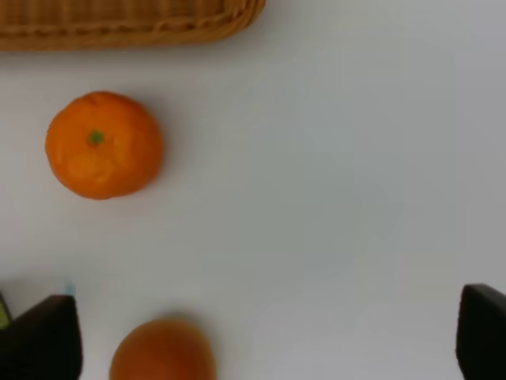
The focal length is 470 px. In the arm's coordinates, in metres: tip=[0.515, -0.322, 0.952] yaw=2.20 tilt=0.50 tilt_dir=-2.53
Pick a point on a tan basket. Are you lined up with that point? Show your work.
Tan basket: pixel (57, 29)
Spot straight below the gripper: (256, 270)
Gap right in the image ≈ -0.124 m
Gap up in the image ≈ 0.154 m
Image right, in the arm's axes = (cos(yaw), sin(yaw)) = (cos(2.20), sin(2.20)) = (-0.589, 0.808)
Image up, in the arm's axes = (-sin(yaw), cos(yaw)) = (-0.808, -0.589)
Move = gap right × image right + gap up × image up = -0.124 × (-0.589, 0.808) + 0.154 × (-0.808, -0.589) = (-0.051, -0.191) m
Goal = tip + move = (0.515, -0.322) + (-0.051, -0.191) = (0.464, -0.513) m
Distance to move = √((-0.051)² + (-0.191)²) = 0.198 m
Lined up (within 0.02 m)? 0.198 ≥ 0.02, so no
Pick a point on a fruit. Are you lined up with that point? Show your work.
Fruit: pixel (104, 142)
Spot straight below the gripper: (256, 270)
Gap right in the image ≈ -0.096 m
Gap up in the image ≈ 0.085 m
Image right, in the arm's axes = (cos(yaw), sin(yaw)) = (cos(2.20), sin(2.20)) = (-0.589, 0.808)
Image up, in the arm's axes = (-sin(yaw), cos(yaw)) = (-0.808, -0.589)
Move = gap right × image right + gap up × image up = -0.096 × (-0.589, 0.808) + 0.085 × (-0.808, -0.589) = (-0.012, -0.128) m
Goal = tip + move = (0.515, -0.322) + (-0.012, -0.128) = (0.503, -0.450) m
Distance to move = √((-0.012)² + (-0.128)²) = 0.129 m
Lined up (within 0.02 m)? 0.129 ≥ 0.02, so no
